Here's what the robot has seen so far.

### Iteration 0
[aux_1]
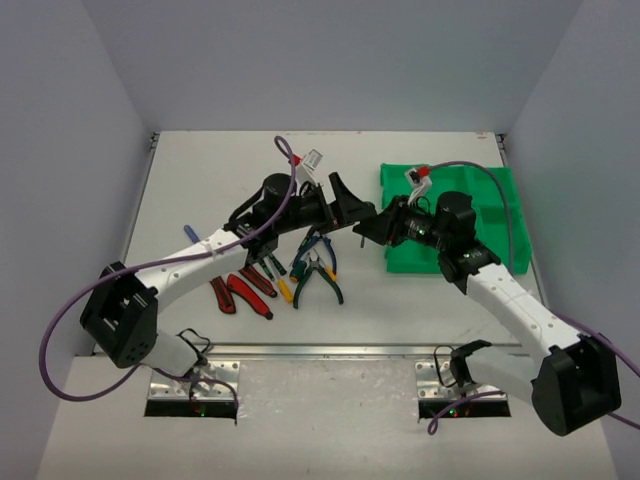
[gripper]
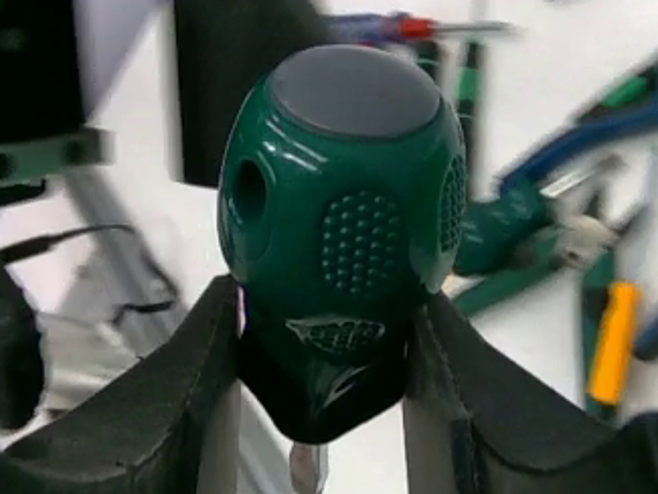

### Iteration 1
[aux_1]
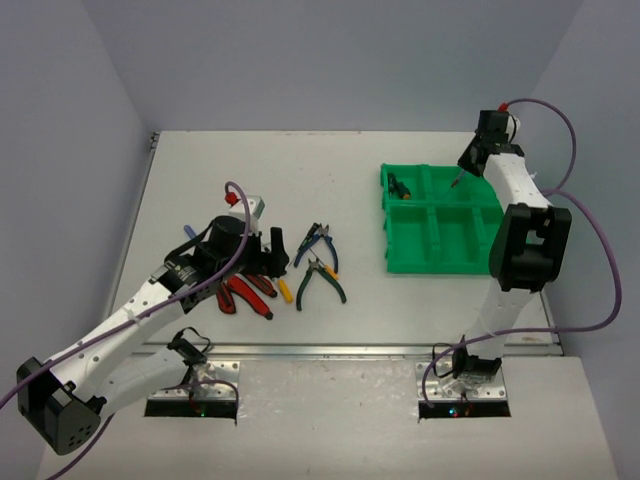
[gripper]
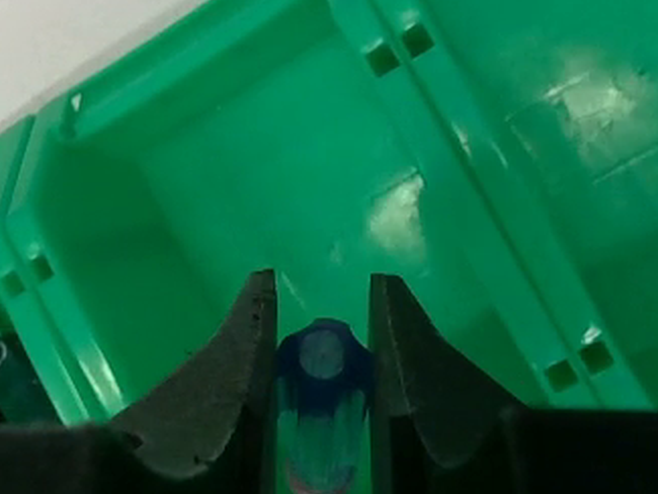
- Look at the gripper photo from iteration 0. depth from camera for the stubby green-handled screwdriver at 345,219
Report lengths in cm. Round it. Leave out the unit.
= 11
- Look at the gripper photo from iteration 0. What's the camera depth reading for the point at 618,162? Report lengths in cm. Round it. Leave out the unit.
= 37
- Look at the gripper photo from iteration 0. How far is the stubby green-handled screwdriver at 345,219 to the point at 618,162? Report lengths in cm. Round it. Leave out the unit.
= 29
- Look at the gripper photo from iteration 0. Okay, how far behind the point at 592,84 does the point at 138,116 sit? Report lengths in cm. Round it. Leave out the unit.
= 31
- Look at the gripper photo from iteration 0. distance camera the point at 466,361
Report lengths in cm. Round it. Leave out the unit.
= 10
